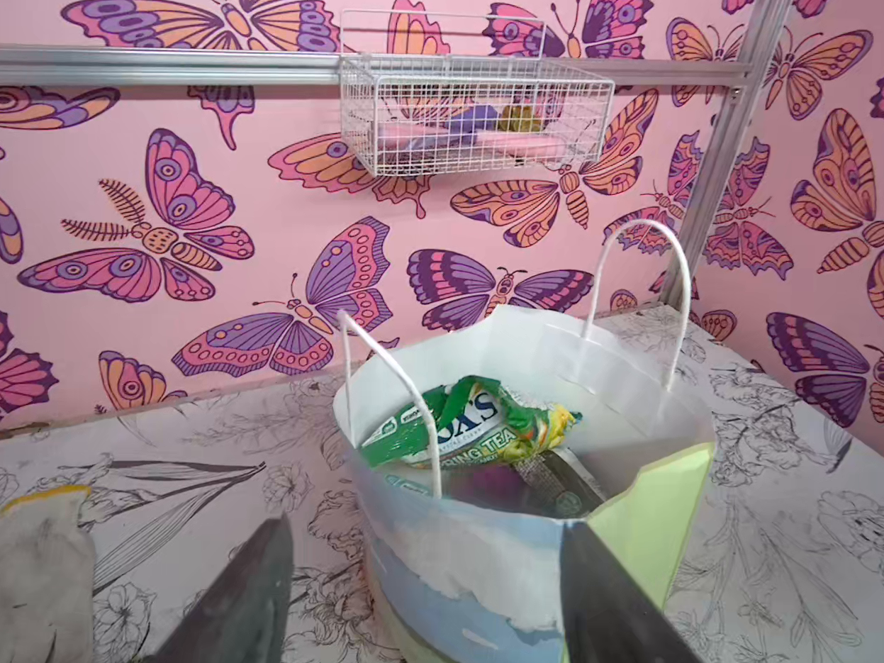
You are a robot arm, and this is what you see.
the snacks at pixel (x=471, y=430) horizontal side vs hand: right
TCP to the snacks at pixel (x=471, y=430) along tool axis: 194 mm
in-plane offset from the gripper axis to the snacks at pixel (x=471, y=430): right: 30 mm, then down: 155 mm
